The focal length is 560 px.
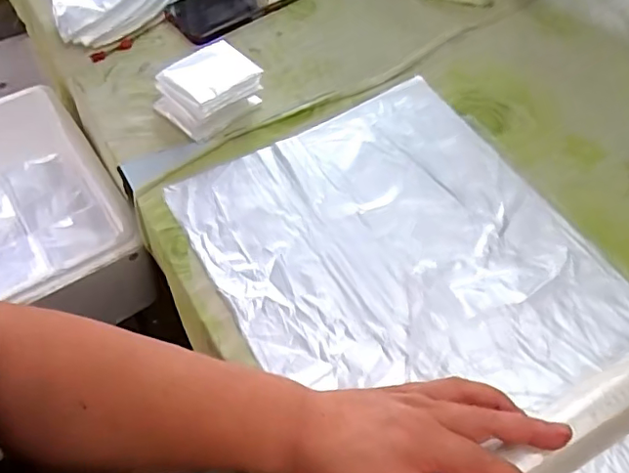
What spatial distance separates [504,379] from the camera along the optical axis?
1.468 ft

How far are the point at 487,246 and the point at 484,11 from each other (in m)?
0.333

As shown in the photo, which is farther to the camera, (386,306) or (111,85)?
(111,85)

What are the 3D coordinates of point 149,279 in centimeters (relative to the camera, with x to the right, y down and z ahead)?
(-20.7, 5.4, 67.2)

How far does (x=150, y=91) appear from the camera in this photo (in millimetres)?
588

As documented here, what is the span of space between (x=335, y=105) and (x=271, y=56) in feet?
0.348

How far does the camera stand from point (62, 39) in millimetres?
613

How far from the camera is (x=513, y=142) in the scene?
0.586 m

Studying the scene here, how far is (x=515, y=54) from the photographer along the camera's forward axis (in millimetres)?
645

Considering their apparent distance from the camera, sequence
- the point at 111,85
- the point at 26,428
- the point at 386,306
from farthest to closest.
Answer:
the point at 111,85, the point at 386,306, the point at 26,428

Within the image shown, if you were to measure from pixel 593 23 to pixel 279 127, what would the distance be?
375 mm

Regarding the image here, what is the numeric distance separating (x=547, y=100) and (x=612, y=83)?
0.254 feet

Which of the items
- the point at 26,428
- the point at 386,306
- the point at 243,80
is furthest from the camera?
the point at 243,80

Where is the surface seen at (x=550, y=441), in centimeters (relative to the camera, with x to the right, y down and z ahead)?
(14.6, 12.9, 37.8)

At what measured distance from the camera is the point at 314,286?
1.558 ft

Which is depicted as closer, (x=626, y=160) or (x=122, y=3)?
(x=626, y=160)

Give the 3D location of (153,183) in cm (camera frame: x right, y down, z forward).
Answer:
(-15.7, -5.2, 52.3)

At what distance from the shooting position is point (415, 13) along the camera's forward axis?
26.70 inches

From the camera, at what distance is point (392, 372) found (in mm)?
440

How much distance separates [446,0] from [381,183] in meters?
0.285

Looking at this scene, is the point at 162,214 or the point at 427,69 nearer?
the point at 162,214

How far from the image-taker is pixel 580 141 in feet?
1.916

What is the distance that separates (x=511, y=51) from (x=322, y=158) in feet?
0.840
